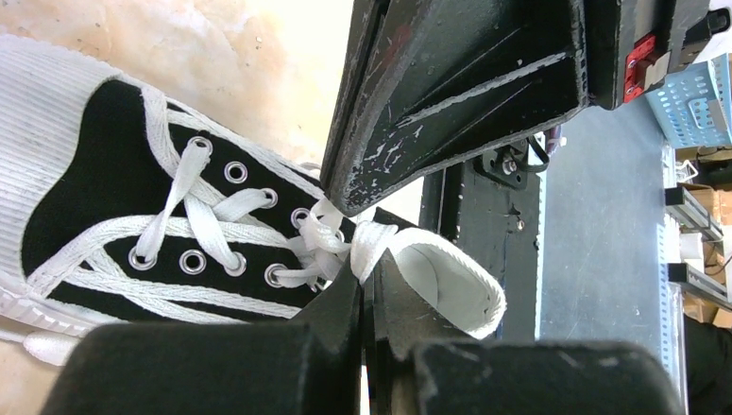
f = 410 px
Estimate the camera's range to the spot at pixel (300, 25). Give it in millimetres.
245 mm
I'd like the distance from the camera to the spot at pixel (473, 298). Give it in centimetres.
20.1 cm
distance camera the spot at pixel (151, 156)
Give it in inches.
5.6 in
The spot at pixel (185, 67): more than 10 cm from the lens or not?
Yes
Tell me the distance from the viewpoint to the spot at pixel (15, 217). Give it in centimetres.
12.2 cm
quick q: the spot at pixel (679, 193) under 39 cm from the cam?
No
